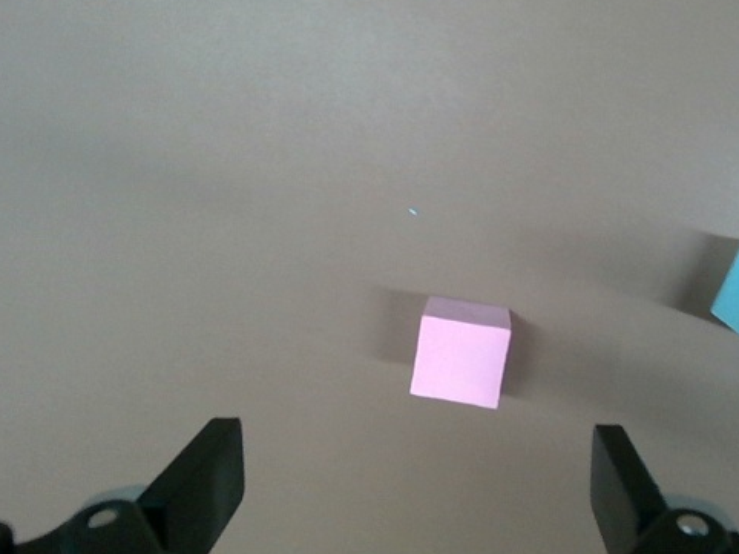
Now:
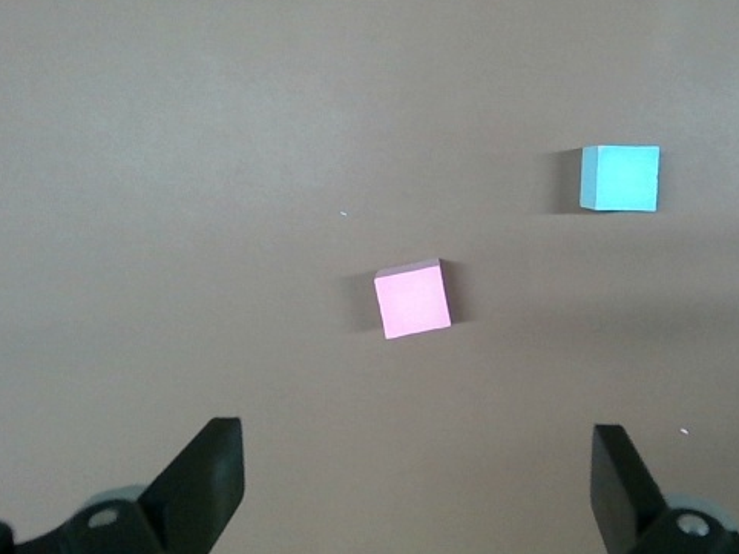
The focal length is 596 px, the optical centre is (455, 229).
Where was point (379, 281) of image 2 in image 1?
[427, 320]
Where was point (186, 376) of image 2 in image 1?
[159, 332]
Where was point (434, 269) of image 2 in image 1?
[502, 332]
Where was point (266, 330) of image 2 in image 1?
[269, 315]
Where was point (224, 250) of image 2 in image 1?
[253, 203]
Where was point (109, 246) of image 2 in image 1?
[120, 147]
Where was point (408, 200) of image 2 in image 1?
[498, 224]
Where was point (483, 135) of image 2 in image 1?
[624, 178]
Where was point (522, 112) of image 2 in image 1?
[684, 167]
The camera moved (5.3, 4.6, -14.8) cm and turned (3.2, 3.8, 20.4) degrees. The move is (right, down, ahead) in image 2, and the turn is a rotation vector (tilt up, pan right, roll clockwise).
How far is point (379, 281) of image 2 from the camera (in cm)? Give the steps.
In image 1: (427, 320)
Lens distortion: small
Without the rotation = (427, 320) rotated by (-3.2, -3.8, -20.4) degrees = (427, 365)
Shift in y = 365 - 281 = 84 px
Pixels from centre = 365 - 229 = 136 px
Depth = (focal length * move down - pixels from centre * move ahead) / shift = (596 * 4.6 - 136 * (-14.8)) / 84 = (2741.6 - (-2012.8)) / 84 = 4754.4 / 84 = 56.6 cm
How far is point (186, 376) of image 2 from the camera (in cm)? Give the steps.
In image 1: (159, 332)
Lens distortion: small
Without the rotation = (159, 332) rotated by (-3.2, -3.8, -20.4) degrees = (168, 479)
Shift in y = 479 - 376 = 103 px
Pixels from centre = 479 - 229 = 250 px
Depth = (focal length * move down - pixels from centre * move ahead) / shift = (596 * 4.6 - 250 * (-14.8)) / 103 = (2741.6 - (-3700)) / 103 = 6441.6 / 103 = 62.5 cm
